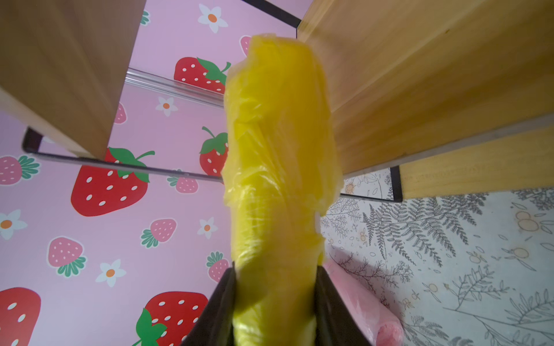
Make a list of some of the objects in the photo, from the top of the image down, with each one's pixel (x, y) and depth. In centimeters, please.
wooden shelf: [407, 79]; 10.7 cm
pink plastic roll: [378, 325]; 23.3 cm

